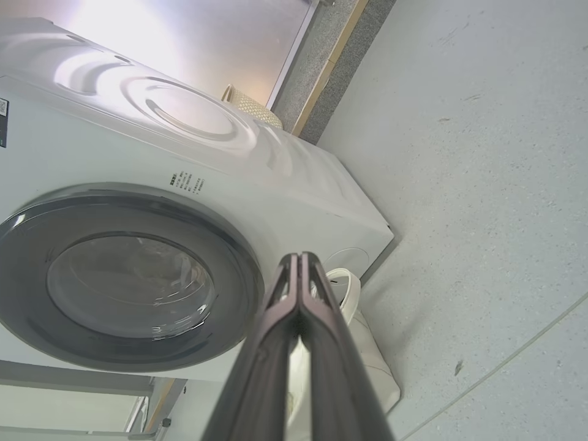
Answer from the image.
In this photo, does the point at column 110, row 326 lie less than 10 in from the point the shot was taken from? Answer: No.
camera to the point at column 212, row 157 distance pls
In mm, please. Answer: Approximately 495 mm.
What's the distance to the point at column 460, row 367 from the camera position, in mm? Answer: Approximately 474 mm.
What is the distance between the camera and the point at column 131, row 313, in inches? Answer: Approximately 26.5 in.
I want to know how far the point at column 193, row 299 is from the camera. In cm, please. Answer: Approximately 67.9 cm.
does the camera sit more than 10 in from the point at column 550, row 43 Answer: Yes.
